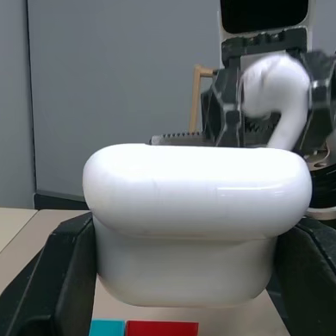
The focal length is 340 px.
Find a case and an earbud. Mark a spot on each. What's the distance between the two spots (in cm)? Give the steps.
Case: at (198, 225), depth ≈ 7.4 cm
Earbud: at (279, 93), depth ≈ 11.9 cm
Offset across the image ≈ 5.7 cm
Depth offset = 11.9 − 7.4 = 4.5 cm
Straight-line distance = √(offset across the image² + depth offset²) = √(5.7² + 4.5²) = 7.3 cm
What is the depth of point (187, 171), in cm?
7.3
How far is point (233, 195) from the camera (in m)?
0.072
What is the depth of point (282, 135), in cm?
11.7
